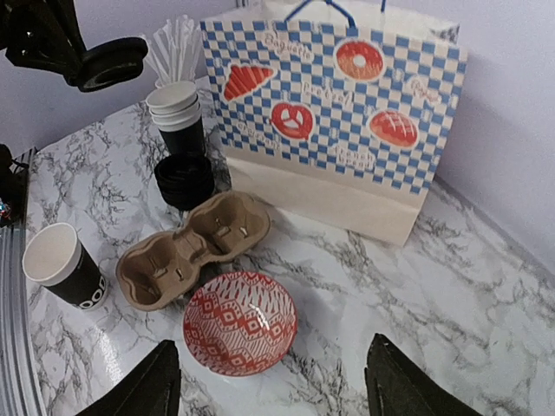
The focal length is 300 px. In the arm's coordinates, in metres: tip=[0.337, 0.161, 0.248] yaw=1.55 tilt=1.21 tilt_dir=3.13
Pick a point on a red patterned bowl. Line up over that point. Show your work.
Red patterned bowl: pixel (239, 322)
Going straight down, the gripper lands at: (281, 409)
Gap right in the image ≈ -0.046 m
Gap up in the image ≈ 0.102 m
Image right, in the arm's axes = (cos(yaw), sin(yaw)) = (cos(1.55), sin(1.55)) = (0.021, 1.000)
Image up, in the arm's axes = (-sin(yaw), cos(yaw)) = (-1.000, 0.021)
Move = gap right × image right + gap up × image up = -0.046 × (0.021, 1.000) + 0.102 × (-1.000, 0.021) = (-0.103, -0.044) m
New position = tip + move = (0.337, 0.161) + (-0.103, -0.044) = (0.234, 0.117) m
Length of the move = √((-0.103)² + (-0.044)²) = 0.112 m
Already lined up (within 0.02 m)? 0.112 ≥ 0.02, so no
